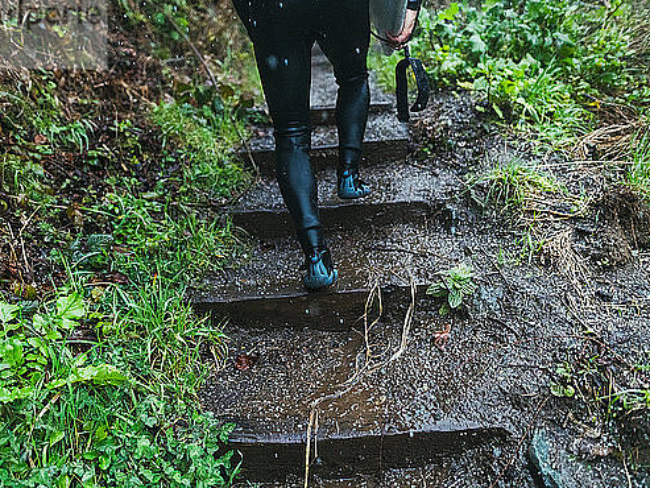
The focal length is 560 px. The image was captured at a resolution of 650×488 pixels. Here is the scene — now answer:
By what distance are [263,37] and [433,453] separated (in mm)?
1734

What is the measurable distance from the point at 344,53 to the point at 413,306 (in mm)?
1175

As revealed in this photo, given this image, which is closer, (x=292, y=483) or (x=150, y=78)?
(x=292, y=483)

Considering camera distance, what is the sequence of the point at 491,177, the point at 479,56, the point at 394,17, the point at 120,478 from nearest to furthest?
the point at 120,478, the point at 394,17, the point at 491,177, the point at 479,56

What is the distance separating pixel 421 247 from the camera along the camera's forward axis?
114 inches

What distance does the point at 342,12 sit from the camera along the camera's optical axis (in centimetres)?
220

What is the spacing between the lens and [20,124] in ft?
10.1

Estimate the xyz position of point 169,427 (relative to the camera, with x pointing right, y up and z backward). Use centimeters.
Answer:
(-59, -70, -212)

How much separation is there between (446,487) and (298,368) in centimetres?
75

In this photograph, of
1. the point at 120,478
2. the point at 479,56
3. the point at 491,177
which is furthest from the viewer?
the point at 479,56

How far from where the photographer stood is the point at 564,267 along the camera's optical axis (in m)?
2.62

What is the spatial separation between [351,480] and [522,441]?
658 millimetres

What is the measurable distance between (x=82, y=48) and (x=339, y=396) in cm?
301

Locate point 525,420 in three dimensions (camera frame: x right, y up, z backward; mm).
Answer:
(751, -661, -2150)

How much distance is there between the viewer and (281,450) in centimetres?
215

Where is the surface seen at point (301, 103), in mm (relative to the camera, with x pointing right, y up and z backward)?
(-99, 578, -2304)

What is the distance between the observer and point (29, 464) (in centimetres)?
192

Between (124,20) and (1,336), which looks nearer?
(1,336)

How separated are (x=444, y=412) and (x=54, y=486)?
1431mm

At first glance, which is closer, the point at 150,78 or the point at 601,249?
the point at 601,249

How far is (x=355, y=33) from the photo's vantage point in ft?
7.62

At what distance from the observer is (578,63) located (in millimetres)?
3691

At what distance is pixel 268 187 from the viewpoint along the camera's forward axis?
132 inches
